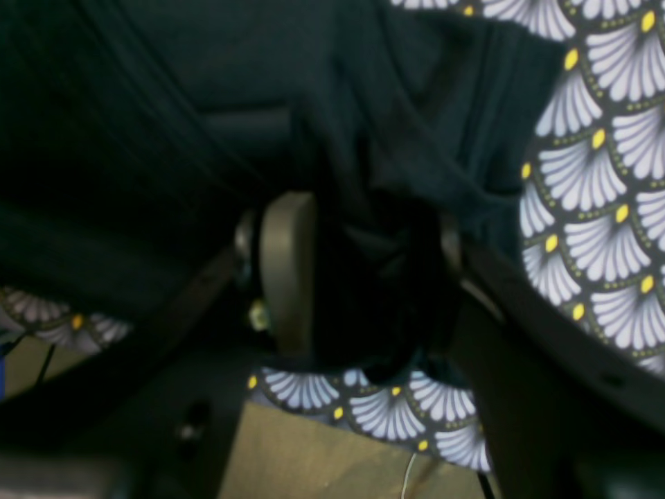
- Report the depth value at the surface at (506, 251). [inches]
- 6 inches
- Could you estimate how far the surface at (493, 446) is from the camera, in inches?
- 3 inches
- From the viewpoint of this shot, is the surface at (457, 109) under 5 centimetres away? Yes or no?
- no
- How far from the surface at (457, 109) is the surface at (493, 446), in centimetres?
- 9 centimetres
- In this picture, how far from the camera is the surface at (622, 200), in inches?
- 5 inches
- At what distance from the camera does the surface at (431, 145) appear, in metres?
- 0.12 metres
